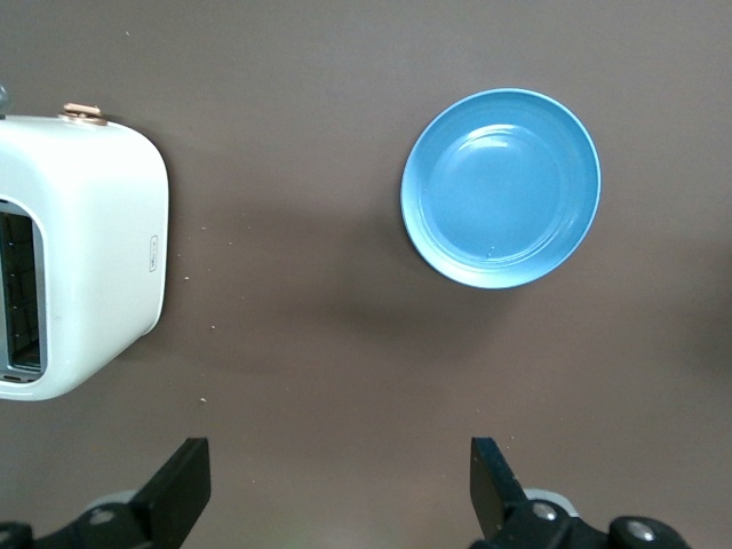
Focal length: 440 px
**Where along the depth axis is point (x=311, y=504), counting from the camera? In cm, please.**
Around 59.6 centimeters.

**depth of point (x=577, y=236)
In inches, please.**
It's 17.8 inches away.

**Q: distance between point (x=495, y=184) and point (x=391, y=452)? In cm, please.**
It's about 35.4 centimeters.

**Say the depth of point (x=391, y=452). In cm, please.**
Somewhere near 56.8 centimeters.

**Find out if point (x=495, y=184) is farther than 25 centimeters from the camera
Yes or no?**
yes

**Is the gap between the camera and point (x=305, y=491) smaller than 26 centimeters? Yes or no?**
no

